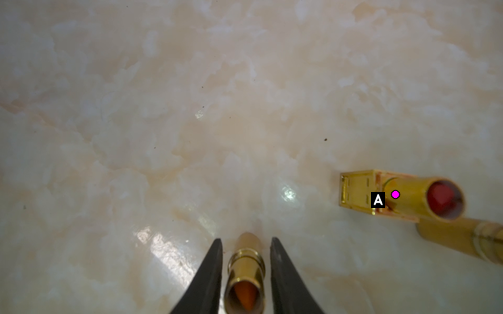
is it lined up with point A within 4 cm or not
No

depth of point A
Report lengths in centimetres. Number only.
8.2

